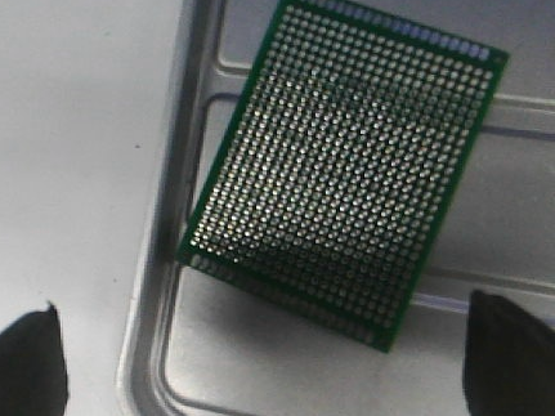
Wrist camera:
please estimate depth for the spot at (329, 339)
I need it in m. 0.164 m
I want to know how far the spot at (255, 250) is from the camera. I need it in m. 0.166 m
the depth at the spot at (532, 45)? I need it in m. 0.161 m
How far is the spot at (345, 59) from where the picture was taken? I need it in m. 0.166 m
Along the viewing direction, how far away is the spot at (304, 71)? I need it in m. 0.167 m
